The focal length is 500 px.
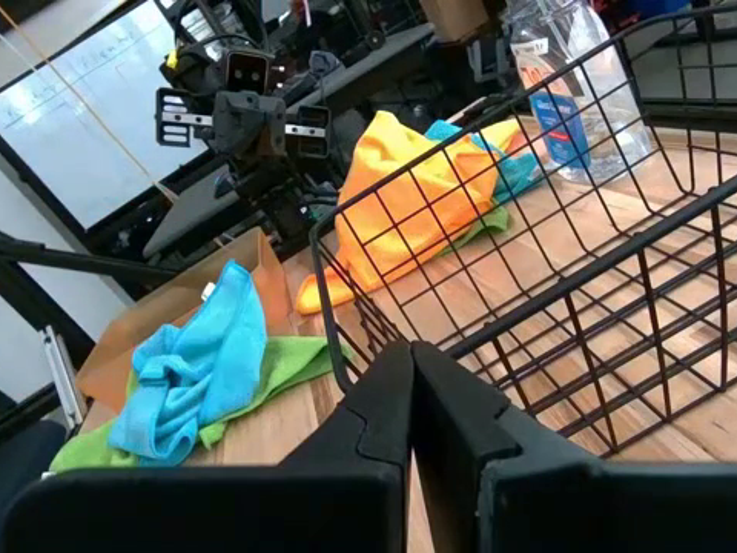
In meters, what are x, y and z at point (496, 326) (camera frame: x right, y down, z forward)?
(0.042, 0.016, 0.164)

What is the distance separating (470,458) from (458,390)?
0.056 ft

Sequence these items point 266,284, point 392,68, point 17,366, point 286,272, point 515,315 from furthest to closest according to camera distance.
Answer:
1. point 17,366
2. point 392,68
3. point 286,272
4. point 266,284
5. point 515,315

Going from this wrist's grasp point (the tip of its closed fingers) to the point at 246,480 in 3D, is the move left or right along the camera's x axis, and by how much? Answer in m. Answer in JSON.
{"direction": "left", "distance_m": 0.019}

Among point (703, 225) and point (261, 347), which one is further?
point (261, 347)

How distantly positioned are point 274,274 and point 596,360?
41.3 cm

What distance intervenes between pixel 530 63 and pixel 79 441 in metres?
0.577

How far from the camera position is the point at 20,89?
313.1 cm

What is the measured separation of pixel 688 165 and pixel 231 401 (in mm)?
432

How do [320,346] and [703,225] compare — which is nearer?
[703,225]

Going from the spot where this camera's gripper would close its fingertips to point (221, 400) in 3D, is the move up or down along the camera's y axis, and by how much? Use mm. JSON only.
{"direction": "down", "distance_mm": 91}

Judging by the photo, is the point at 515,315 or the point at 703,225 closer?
the point at 515,315

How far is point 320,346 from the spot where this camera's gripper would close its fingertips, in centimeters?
35.4

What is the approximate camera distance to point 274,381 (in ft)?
1.457

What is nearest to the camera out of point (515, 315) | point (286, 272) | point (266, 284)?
point (515, 315)

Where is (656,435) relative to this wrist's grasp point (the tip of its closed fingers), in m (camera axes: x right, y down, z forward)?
(0.128, 0.058, 0.129)

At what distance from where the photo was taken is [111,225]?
3.489 meters

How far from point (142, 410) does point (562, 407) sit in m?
0.368

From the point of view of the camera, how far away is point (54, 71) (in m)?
3.128

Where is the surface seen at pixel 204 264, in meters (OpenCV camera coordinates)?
(-0.226, -0.016, 0.688)

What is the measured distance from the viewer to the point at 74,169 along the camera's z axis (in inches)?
130.32

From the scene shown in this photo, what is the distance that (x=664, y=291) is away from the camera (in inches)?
11.99

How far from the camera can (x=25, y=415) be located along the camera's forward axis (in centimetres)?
75.7

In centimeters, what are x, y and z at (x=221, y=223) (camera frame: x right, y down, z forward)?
(-32.6, -11.8, 110.9)

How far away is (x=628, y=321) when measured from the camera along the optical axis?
0.302 meters

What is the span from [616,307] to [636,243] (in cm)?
17.5

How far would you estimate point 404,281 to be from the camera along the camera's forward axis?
488mm
